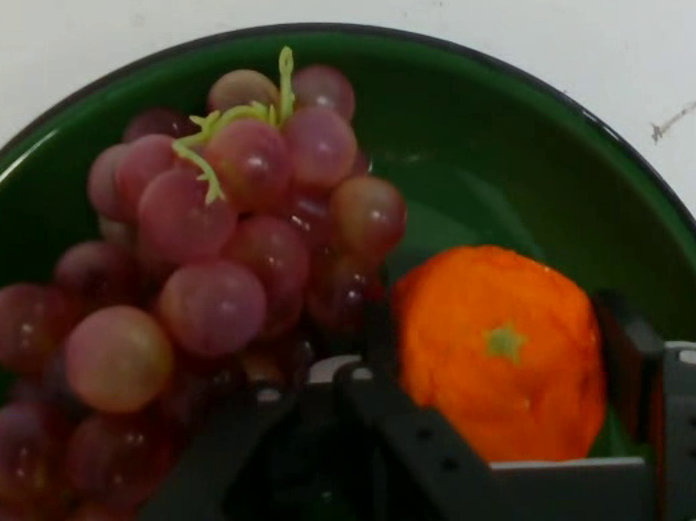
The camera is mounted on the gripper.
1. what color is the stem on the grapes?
The stem is yellow-green.
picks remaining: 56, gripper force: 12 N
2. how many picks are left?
56 picks
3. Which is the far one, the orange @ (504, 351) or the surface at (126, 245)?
the surface at (126, 245)
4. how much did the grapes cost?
Can't tell from the photo.
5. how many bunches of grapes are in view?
There is one bunch of grapes.
